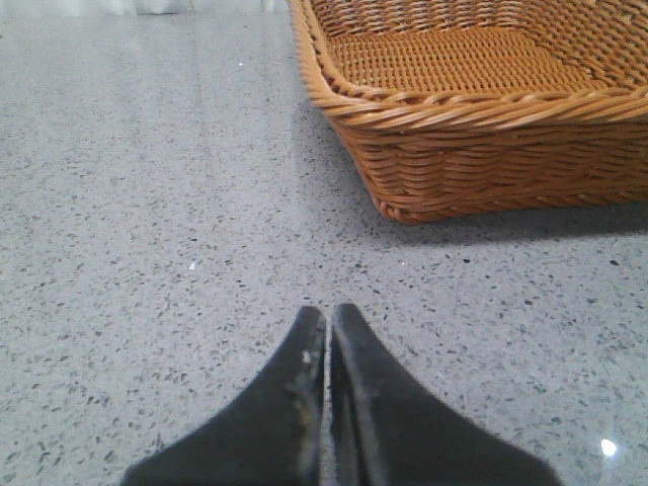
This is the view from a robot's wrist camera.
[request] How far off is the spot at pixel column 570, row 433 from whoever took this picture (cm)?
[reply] roughly 14.4 centimetres
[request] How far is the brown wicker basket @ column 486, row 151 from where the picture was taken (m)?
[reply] roughly 0.187 metres
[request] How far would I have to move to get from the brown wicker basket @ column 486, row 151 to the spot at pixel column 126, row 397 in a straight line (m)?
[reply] roughly 0.150 metres
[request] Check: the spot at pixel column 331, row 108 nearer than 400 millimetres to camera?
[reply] yes
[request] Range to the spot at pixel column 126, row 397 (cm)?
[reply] roughly 15.7 centimetres
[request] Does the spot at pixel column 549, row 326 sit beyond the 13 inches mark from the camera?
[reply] no
